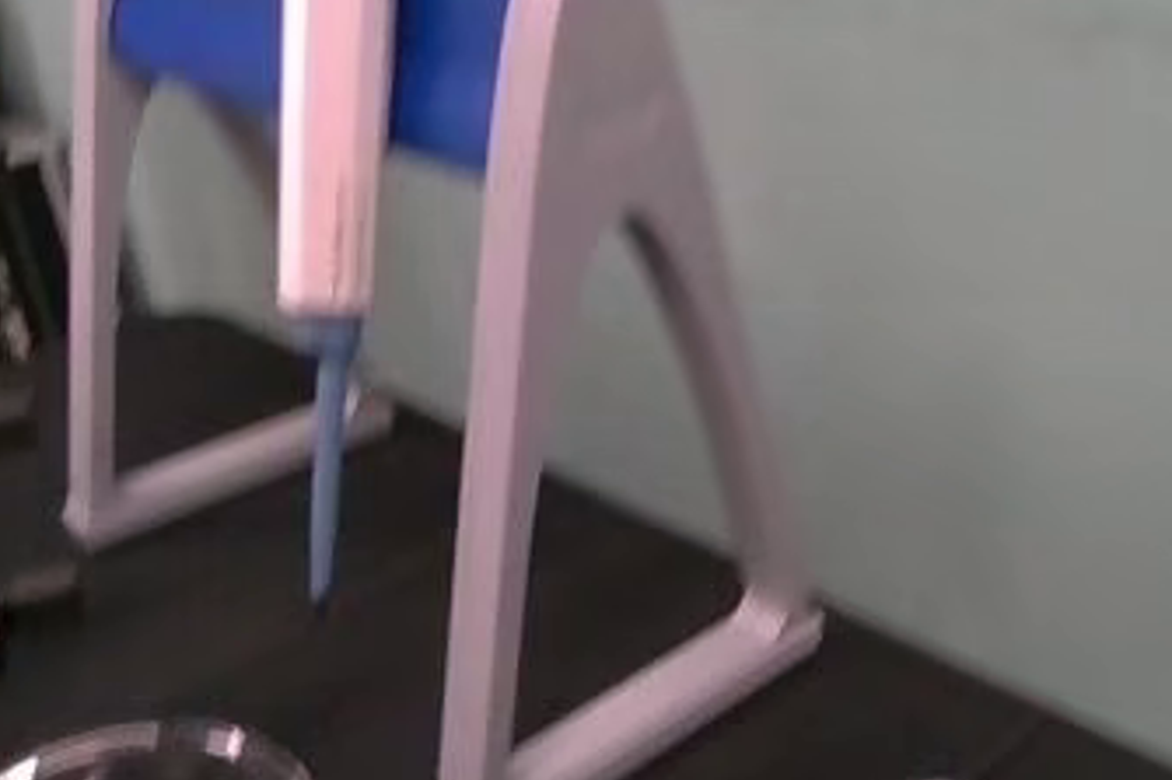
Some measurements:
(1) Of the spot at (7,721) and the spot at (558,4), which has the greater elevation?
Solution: The spot at (558,4)
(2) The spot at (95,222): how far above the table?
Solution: About 0.147m
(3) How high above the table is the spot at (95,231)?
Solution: About 0.143m
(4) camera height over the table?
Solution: About 0.323m
